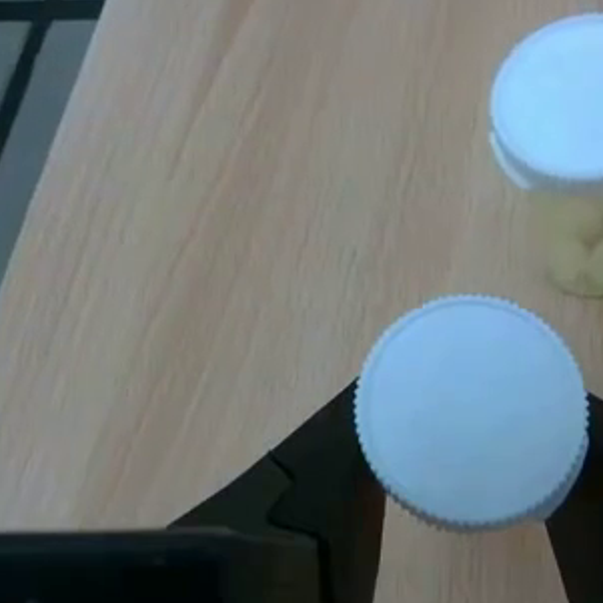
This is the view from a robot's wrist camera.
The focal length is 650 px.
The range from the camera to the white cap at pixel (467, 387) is 7 cm.
